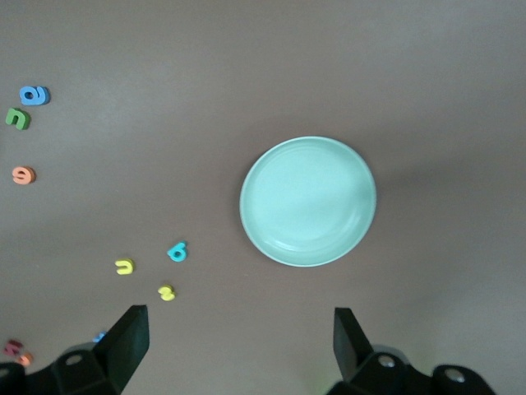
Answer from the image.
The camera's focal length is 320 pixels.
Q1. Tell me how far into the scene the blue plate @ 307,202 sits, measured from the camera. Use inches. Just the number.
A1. 19.1

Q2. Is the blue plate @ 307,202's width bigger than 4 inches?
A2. yes

